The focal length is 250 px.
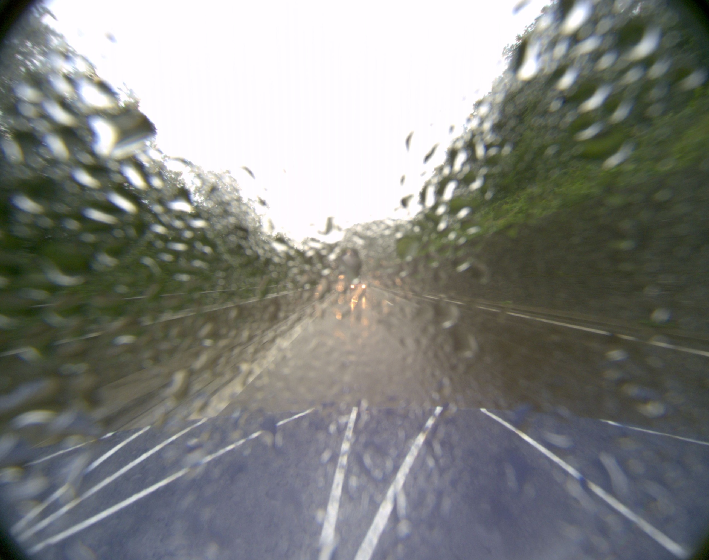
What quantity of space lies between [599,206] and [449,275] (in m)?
12.7

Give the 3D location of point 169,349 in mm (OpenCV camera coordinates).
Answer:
(-3339, 1188, 4466)

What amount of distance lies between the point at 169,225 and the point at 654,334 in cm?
3347

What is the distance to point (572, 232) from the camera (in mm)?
10039

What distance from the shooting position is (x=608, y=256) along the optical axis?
27.1 feet

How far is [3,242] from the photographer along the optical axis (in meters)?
9.22

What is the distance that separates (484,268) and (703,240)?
33.4 ft

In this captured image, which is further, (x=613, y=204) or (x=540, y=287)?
(x=540, y=287)

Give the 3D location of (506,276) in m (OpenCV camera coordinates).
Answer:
(8.11, -0.35, 13.44)

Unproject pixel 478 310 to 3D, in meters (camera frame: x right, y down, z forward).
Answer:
(6.01, 1.36, 12.23)

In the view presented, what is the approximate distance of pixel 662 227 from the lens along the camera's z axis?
274 inches

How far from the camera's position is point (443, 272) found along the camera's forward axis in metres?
23.2

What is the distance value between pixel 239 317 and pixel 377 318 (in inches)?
198

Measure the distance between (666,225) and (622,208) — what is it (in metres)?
1.79

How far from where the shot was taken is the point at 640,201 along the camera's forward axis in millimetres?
7812

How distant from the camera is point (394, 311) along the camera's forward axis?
40.9ft

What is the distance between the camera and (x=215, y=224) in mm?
30122

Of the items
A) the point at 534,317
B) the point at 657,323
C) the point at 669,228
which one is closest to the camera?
the point at 657,323

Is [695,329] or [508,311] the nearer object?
[695,329]

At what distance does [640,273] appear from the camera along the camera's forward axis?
7085mm

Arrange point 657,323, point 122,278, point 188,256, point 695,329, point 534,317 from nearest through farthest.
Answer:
point 695,329
point 657,323
point 122,278
point 534,317
point 188,256

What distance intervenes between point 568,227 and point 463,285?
27.1 feet

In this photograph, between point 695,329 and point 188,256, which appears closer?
point 695,329
